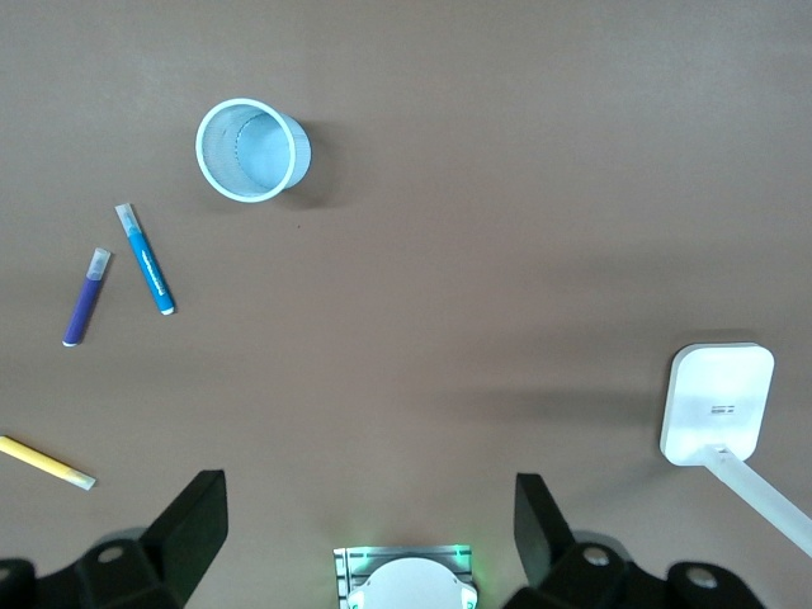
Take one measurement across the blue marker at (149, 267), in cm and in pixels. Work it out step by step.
True size ≈ 13.3 cm
Opposite edges: (122, 205), (170, 314)
Size in the image = √((170 - 122)² + (314 - 205)²) = 119 px
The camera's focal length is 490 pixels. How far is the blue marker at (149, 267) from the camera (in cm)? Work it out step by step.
Depth = focal length × true size / size in the image = 490 × 13.3 / 119 = 54.8 cm
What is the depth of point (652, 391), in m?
0.62
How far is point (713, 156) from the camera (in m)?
0.54
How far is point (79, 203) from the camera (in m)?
0.55
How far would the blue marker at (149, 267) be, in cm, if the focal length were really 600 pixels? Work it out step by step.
Depth = focal length × true size / size in the image = 600 × 13.3 / 119 = 67.1 cm
